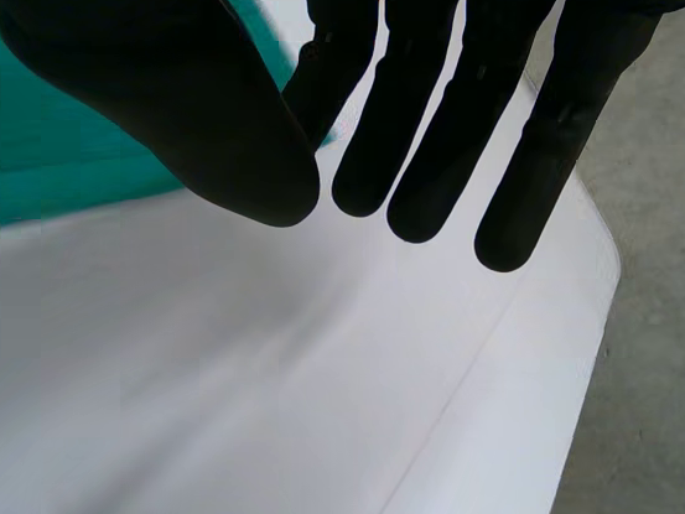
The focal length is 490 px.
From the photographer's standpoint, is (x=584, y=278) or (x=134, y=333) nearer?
(x=134, y=333)

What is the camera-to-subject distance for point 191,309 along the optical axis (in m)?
0.23

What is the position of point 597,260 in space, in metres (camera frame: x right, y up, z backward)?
(0.307, -0.005, -0.578)

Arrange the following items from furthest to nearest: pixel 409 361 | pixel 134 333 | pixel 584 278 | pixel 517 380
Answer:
pixel 584 278 → pixel 517 380 → pixel 409 361 → pixel 134 333

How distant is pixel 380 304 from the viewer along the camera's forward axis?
313 millimetres

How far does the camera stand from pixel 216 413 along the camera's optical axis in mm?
224

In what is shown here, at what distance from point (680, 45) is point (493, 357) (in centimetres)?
42.1

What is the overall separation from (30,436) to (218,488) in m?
0.08

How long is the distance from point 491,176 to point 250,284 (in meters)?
0.30

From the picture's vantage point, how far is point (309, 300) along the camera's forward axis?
0.28 metres

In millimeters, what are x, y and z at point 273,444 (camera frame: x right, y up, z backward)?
(-34, -91, -237)

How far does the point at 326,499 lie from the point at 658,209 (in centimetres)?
57.1

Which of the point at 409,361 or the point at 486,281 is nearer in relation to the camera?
the point at 409,361

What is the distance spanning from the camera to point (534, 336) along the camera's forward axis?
0.42 metres

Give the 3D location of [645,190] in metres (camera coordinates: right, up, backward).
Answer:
(0.382, 0.084, -0.600)

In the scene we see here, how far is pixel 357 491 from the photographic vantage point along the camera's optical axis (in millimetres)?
259

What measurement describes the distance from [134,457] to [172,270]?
8.2 cm

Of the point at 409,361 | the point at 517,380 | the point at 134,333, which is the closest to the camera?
the point at 134,333

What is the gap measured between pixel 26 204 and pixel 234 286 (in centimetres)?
9.7

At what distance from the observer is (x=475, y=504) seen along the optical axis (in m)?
0.31

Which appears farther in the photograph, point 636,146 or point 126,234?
point 636,146

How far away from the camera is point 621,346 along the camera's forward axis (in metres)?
0.72

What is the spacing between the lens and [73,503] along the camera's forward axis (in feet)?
0.59
